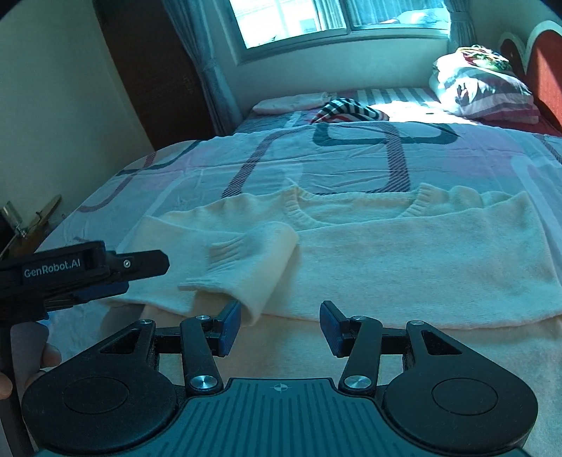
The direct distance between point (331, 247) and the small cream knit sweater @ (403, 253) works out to 6.7 cm.
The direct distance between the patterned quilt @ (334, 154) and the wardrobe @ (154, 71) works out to 231.1 cm.
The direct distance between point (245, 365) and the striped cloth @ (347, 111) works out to 90.1 cm.
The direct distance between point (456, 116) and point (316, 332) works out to 133.3 cm.
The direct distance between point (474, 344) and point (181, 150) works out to 66.3 cm.
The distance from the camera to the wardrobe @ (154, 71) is 177.2 cm.
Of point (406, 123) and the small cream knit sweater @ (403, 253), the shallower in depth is the small cream knit sweater @ (403, 253).
